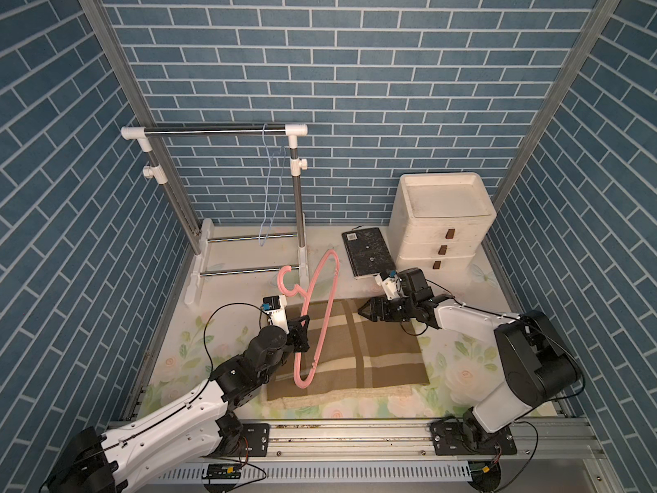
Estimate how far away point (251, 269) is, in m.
1.081
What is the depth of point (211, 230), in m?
1.190
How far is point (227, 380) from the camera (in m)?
0.577
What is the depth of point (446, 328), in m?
0.652
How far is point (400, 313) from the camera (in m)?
0.799
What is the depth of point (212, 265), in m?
1.106
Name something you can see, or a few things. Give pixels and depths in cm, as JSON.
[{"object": "metal clothes rack", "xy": [201, 237], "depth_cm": 113.2}, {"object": "aluminium base rail", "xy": [281, 457], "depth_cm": 73.2}, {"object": "white drawer cabinet", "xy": [439, 221], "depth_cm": 90.4}]
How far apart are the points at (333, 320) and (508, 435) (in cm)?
53.1
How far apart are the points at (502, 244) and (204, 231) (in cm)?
115.2
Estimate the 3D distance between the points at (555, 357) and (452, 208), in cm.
57.1
